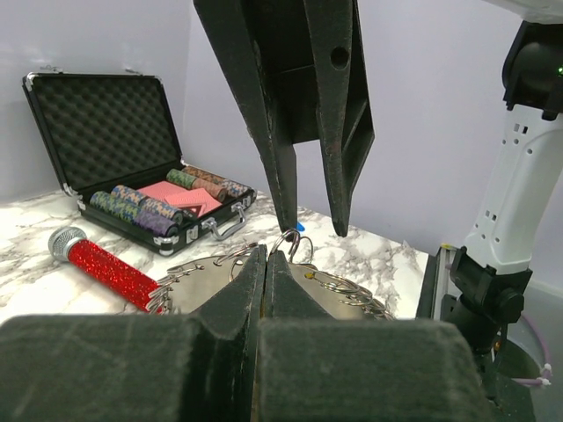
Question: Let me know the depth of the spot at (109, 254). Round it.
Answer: Approximately 19 inches.

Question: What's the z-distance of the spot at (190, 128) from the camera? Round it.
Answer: It's roughly 38 inches from the lens.

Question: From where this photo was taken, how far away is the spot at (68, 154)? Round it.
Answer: It's 24 inches away.

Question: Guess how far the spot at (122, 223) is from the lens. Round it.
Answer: The depth is 23 inches.

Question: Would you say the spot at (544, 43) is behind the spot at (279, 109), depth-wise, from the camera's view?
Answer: yes

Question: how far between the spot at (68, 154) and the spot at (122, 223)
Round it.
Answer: Roughly 7 inches.

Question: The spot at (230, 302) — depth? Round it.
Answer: I'd say 3 inches.

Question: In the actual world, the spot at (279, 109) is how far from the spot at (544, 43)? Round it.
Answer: approx 12 inches

